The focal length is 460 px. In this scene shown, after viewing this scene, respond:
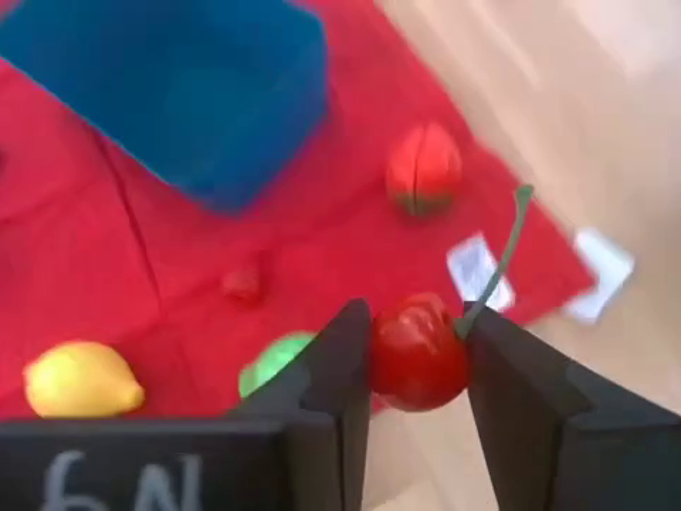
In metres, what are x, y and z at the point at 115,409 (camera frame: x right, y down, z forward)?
(-0.118, 0.081, 0.251)

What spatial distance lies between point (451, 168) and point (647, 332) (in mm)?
143

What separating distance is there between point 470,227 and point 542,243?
4.3 cm

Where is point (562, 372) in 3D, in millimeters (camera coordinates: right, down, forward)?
(35, 18, 70)

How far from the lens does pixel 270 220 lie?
0.30m

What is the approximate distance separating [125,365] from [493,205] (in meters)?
0.23

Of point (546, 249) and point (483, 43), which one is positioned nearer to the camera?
point (546, 249)

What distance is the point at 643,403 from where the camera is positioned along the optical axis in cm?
6.1

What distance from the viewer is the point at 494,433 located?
8.0 centimetres

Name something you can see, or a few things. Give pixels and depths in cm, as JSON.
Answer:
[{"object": "cherry", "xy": [419, 352], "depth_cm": 9.3}]

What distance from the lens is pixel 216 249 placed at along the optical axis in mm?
298

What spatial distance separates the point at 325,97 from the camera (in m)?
0.30

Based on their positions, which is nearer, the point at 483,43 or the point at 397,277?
the point at 397,277

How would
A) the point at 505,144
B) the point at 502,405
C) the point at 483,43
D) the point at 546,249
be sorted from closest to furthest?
the point at 502,405, the point at 546,249, the point at 505,144, the point at 483,43

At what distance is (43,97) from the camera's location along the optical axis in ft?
1.18

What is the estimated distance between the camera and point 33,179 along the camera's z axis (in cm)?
33.5

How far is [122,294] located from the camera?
0.30m
